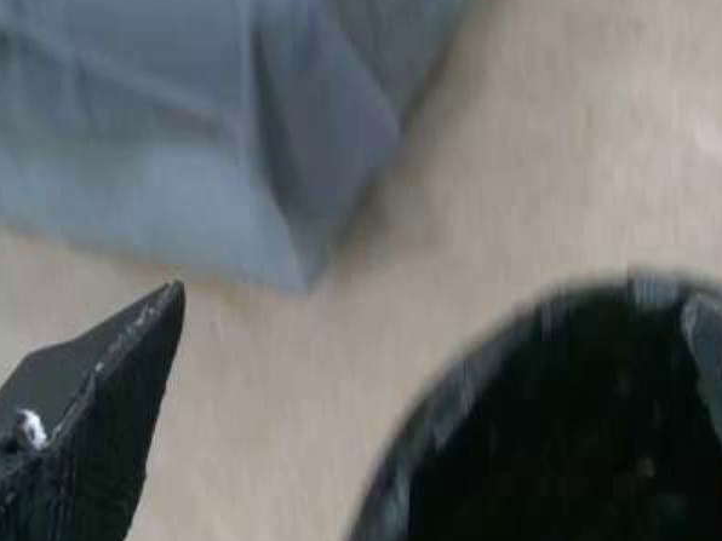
(1) dist the spot at pixel x=687, y=507 to the spot at pixel x=236, y=140 in cm? Tell me briefly.
Solution: About 45.9 cm, straight-line.
(2) How far from the camera would you say the spot at pixel x=687, y=507 is in cm? Tell me briefly.
Solution: 30.6 cm from the camera.
(3) Find the distance between the spot at pixel x=580, y=121 and the camera. I need it in cm. Tell me briefly.
Solution: Estimated at 77.4 cm.
(4) What's the range from the camera to the spot at pixel x=153, y=109 in cm? Tell me briefly.
Solution: 62.9 cm.
(5) Would the spot at pixel x=236, y=140 be farther from the viewpoint than the spot at pixel x=572, y=154? (yes/no)
Solution: no
(6) How far apart, point to point, are the spot at pixel x=611, y=44 and the spot at pixel x=580, y=121 in cm? Tell me briefly.
Solution: 15.3 cm or so.
(7) What's the distance from my viewpoint to the spot at pixel x=611, y=44 in cm? Tell me briefly.
Solution: Around 86.2 cm.
(8) Could you estimate how far the spot at pixel x=396, y=202 is from the camera in cm? Tell me briefly.
Solution: Roughly 76.3 cm.
